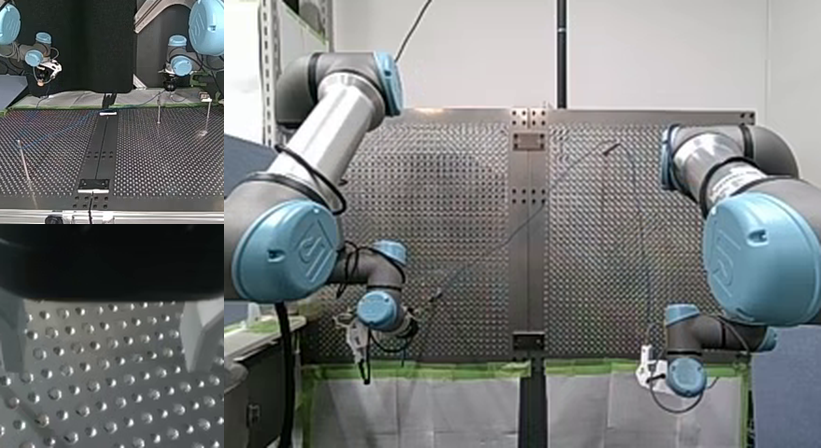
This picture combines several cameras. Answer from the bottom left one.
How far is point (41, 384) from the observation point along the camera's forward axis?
0.29 m

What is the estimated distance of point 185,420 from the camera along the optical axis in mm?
323

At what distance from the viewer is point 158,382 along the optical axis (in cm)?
33.0

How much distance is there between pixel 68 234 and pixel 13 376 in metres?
0.21

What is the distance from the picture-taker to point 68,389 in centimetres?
29.5

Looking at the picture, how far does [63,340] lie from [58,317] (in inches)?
0.74

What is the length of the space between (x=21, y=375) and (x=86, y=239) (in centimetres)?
21.6

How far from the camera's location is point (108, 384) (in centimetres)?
31.6

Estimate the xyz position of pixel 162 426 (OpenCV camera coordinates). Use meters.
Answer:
(0.032, 0.059, 0.312)

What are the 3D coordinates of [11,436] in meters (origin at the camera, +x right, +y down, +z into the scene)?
(-0.056, 0.056, 0.262)

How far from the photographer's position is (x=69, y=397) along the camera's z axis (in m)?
0.29

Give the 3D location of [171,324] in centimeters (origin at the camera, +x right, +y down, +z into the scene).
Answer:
(4.5, -0.8, 36.6)

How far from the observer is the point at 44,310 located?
31.9cm

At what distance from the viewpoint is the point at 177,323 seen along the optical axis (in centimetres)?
36.9

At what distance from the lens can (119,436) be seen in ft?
0.96
